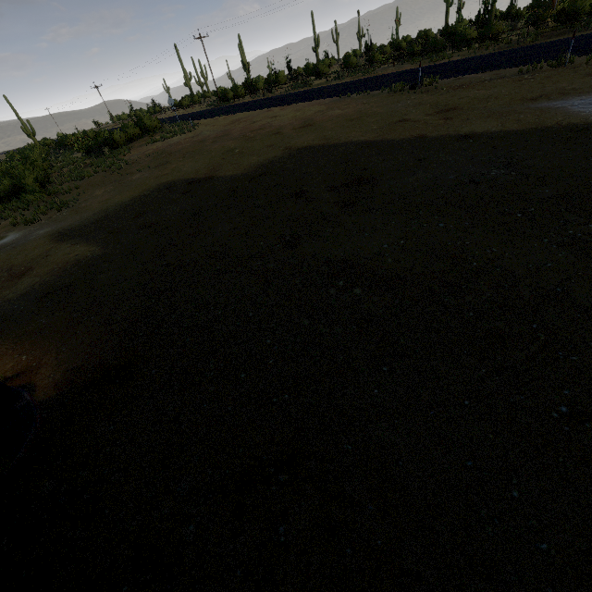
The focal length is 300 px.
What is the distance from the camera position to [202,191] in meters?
11.1

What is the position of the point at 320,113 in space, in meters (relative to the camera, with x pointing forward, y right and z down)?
(17.88, 1.48, -11.03)

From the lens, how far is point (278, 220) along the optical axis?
738cm

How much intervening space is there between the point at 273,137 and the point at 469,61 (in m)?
15.3

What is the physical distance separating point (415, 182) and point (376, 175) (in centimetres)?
136

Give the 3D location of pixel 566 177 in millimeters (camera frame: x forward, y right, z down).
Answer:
(5715, 5224, -2295)

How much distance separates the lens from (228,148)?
16.3 m

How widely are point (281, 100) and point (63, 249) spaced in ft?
84.2

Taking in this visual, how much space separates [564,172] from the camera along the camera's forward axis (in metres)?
5.86

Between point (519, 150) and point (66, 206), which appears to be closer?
point (519, 150)

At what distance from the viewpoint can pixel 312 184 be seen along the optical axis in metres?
8.80

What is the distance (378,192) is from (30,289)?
9.11 meters

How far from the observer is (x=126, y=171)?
18.6 m

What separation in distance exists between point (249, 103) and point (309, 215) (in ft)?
111

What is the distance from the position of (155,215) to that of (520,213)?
995 centimetres

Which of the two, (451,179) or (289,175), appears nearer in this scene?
(451,179)

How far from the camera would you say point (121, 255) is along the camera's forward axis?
7.90 metres

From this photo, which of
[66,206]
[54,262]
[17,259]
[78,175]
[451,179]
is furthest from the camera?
[78,175]

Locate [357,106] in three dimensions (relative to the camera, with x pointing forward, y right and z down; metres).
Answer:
(16.62, 3.45, -10.62)

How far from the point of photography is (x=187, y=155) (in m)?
17.6

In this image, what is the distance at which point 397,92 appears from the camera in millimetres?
17109

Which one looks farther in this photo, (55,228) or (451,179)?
(55,228)

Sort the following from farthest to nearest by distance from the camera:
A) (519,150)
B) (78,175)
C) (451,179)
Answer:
(78,175) → (519,150) → (451,179)
